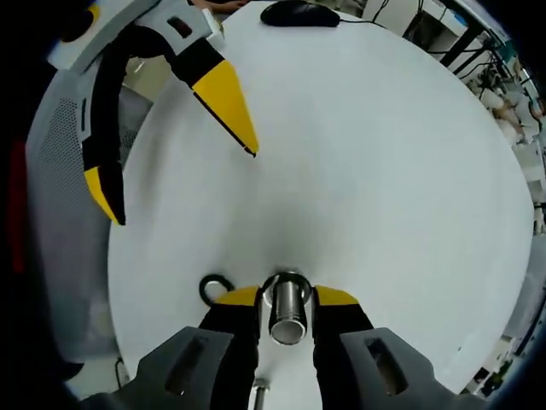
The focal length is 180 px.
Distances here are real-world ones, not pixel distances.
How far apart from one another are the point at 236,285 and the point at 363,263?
0.11 m

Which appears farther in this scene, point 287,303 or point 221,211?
point 221,211

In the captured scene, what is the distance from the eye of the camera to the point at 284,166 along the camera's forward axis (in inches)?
5.46

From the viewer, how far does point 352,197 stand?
136mm

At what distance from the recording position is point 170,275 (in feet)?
0.46

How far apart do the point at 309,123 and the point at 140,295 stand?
24.5 centimetres

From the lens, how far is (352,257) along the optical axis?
0.13 metres

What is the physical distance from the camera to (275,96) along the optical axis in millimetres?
142

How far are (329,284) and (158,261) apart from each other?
157 mm

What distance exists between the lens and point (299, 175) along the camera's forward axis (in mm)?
138

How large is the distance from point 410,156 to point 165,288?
26.9cm

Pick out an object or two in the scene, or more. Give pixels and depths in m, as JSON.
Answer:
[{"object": "large washer", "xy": [287, 280], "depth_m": 0.123}, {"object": "bolt", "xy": [287, 312], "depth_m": 0.083}]

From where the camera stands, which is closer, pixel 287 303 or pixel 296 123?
pixel 287 303

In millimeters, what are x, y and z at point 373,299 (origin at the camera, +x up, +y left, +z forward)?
(-80, -84, 131)

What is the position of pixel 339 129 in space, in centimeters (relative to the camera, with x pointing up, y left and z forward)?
(6.8, -5.2, 13.8)

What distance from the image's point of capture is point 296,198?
5.41 inches

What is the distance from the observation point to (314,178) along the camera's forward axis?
137 millimetres
